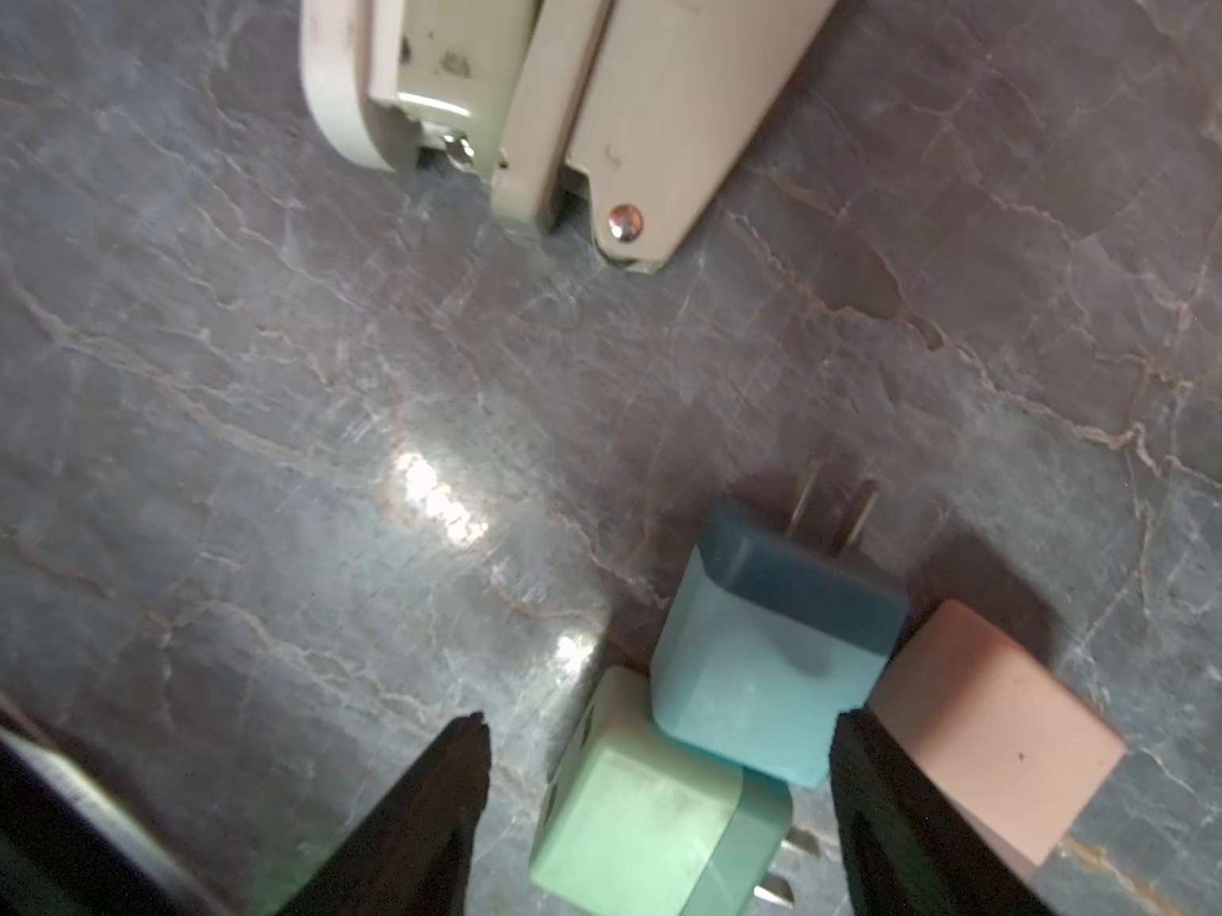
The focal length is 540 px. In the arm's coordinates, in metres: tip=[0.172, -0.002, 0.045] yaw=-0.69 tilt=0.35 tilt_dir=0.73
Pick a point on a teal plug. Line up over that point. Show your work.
Teal plug: pixel (769, 664)
Where the gripper would land: (654, 680)
Offset right in the picture: about 0.024 m
Offset up in the picture: about 0.004 m
Picture right, in the arm's axes = (cos(yaw), sin(yaw)) = (cos(-0.69), sin(-0.69)) = (0.771, -0.637)
Picture up, in the arm's axes = (-sin(yaw), cos(yaw)) = (0.637, 0.771)
Move = offset right * picture right + offset up * picture up = 0.024 * (0.771, -0.637) + 0.004 * (0.637, 0.771) = (0.021, -0.012) m
Goal = tip + move = (0.172, -0.002) + (0.021, -0.012) = (0.193, -0.014) m
Length of the move = sqrt(0.021^2 + (-0.012)^2) = 0.024 m
Lined up already (within 0.02 m)? 0.024 >= 0.02, so no
